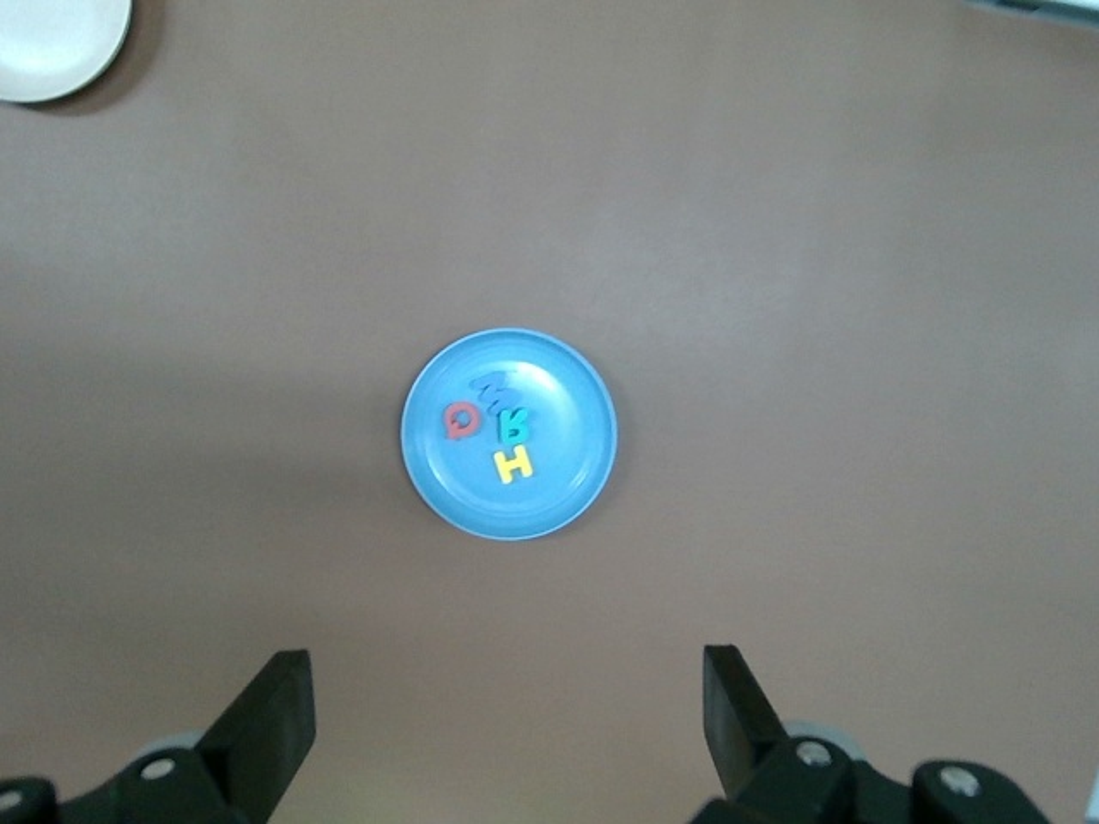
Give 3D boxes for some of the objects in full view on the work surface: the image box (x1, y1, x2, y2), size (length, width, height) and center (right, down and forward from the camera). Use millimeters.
blue plate: [402, 328, 616, 541]; [193, 192, 17]; [-38, 22, 628] mm

